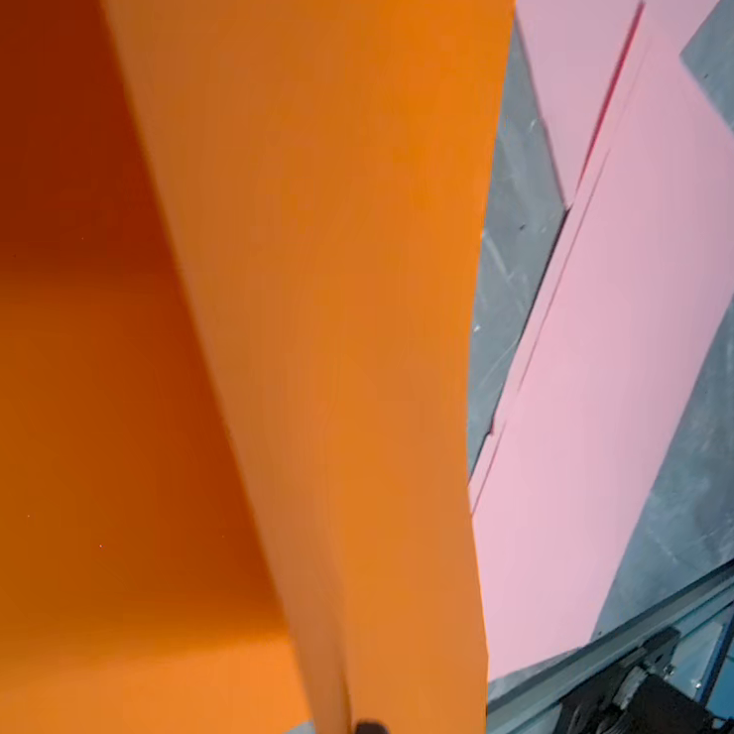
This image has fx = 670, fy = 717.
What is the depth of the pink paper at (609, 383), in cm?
32.8
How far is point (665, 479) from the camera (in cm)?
45.4
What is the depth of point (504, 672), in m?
0.377
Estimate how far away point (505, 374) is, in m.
0.274
